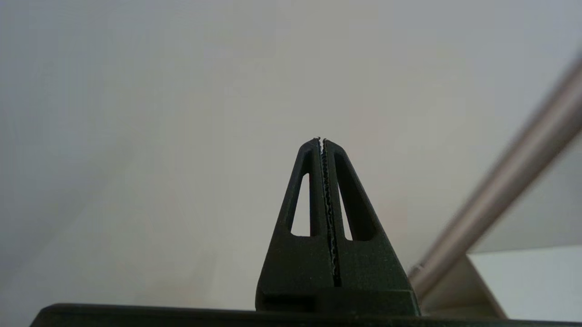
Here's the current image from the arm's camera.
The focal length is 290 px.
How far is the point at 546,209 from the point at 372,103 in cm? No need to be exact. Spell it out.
Forty-seven centimetres.
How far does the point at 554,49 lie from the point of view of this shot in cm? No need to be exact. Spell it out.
Thirty-two centimetres.
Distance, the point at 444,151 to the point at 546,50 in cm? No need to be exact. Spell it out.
Sixteen centimetres.
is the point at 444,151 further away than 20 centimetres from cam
Yep.
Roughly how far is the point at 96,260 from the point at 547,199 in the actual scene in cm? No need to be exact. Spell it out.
Seventy-seven centimetres.
